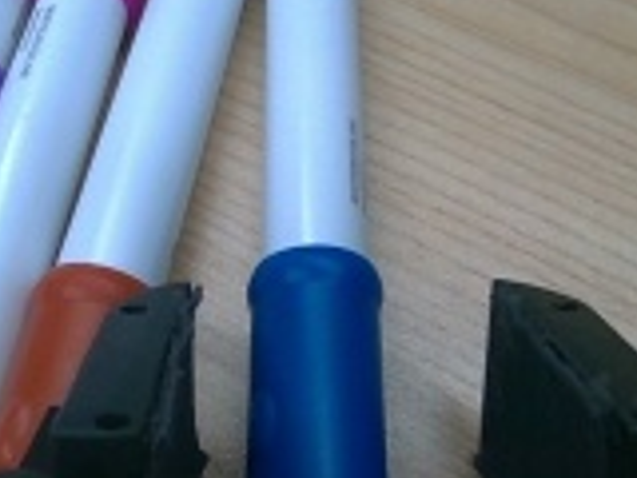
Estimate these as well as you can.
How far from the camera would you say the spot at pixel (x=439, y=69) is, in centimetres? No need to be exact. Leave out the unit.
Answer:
15
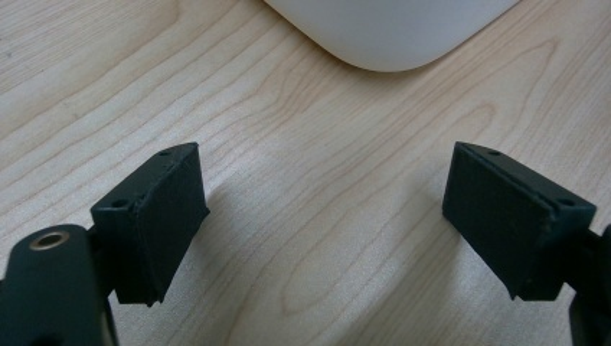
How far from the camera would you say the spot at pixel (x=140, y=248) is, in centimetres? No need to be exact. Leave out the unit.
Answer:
6
